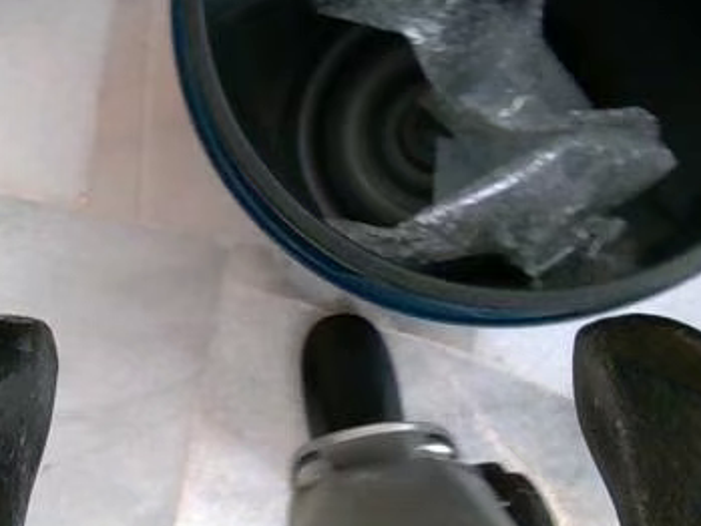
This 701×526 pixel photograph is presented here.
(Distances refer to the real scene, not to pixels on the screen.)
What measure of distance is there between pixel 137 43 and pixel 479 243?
353mm

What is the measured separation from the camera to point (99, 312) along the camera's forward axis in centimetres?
62.7

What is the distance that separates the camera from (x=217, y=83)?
36.3 centimetres

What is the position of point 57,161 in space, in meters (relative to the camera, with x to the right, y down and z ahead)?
(-0.236, -0.082, 0.638)

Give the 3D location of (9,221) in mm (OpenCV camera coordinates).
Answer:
(-276, -34, 636)

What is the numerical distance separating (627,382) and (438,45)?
45.2 cm

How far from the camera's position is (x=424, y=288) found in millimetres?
378

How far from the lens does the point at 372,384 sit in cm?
59.1

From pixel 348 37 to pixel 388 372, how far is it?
252 mm

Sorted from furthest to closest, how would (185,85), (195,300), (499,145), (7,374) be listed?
(195,300) → (499,145) → (185,85) → (7,374)

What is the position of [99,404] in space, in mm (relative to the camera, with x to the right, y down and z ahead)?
(-196, 110, 618)

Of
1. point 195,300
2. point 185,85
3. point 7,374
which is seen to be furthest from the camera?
point 195,300

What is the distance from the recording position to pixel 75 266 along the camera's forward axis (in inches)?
24.84

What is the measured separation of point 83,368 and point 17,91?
232mm

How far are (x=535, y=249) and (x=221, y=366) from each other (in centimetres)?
27.8

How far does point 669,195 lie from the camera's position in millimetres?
451

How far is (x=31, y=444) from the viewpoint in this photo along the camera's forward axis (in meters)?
0.092

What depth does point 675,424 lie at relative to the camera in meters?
0.083

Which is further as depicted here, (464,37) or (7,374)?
(464,37)

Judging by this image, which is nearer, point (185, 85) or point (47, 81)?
point (185, 85)

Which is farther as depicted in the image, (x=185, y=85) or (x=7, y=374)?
(x=185, y=85)

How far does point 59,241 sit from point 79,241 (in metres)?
0.017

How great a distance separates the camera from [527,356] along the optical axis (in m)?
0.624
